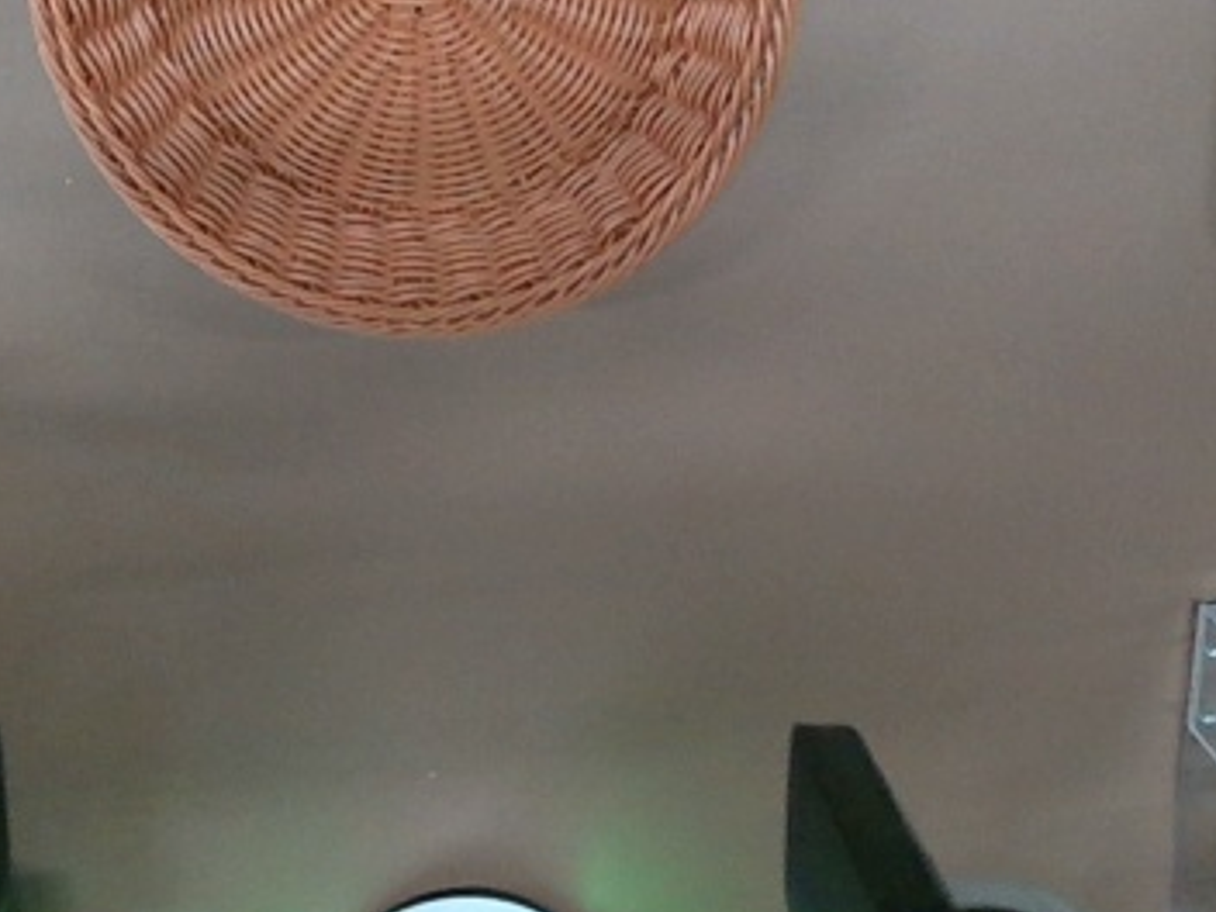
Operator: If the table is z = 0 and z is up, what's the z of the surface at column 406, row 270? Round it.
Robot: 3 cm
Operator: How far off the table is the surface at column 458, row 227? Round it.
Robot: 2 cm
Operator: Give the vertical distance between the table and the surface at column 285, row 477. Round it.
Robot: 0 cm
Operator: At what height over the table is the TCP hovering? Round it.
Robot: 44 cm
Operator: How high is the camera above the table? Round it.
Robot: 58 cm
